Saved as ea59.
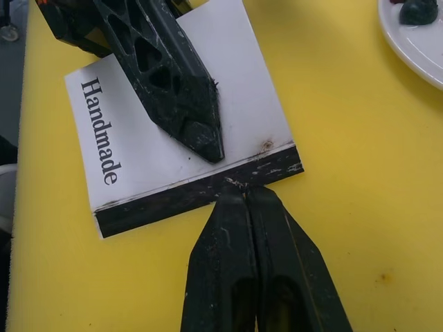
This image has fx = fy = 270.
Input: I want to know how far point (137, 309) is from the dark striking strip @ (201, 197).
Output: ~0.05 m
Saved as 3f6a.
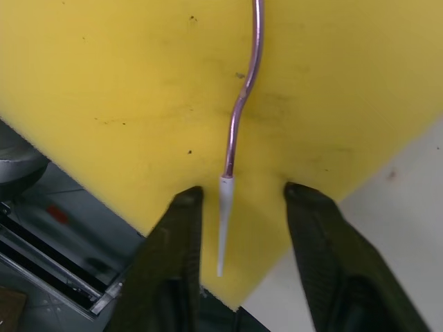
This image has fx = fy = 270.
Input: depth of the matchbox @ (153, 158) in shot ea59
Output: ~0.11 m
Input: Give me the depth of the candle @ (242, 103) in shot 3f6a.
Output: ~0.09 m
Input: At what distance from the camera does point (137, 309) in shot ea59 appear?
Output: ~0.10 m
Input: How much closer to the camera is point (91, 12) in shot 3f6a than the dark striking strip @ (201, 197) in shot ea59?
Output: 0.02 m
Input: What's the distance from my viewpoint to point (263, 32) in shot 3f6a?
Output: ~0.08 m
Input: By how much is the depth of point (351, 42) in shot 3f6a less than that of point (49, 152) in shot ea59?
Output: 0.04 m
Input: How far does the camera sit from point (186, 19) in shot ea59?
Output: ~0.11 m
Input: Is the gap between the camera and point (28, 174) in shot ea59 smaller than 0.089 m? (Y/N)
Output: N
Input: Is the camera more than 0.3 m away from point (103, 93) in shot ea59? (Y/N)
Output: N
